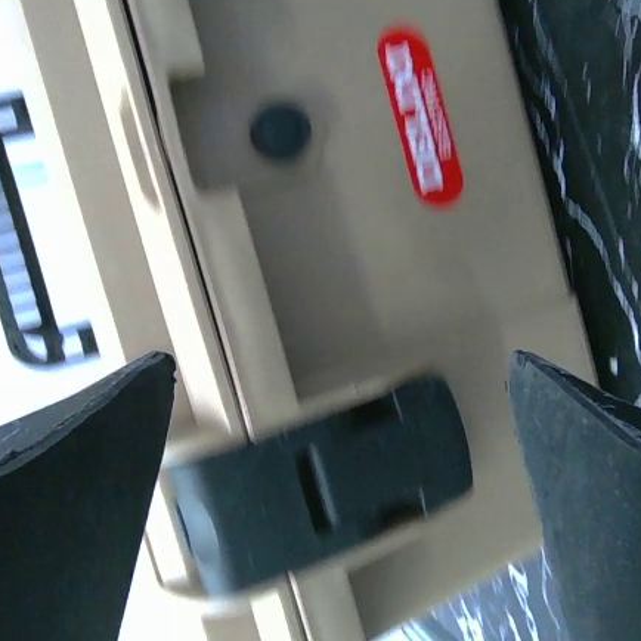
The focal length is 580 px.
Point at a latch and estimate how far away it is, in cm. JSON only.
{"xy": [272, 507], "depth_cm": 19.3}
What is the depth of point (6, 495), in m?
0.07
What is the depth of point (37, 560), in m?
0.08
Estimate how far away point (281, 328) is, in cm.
21.9
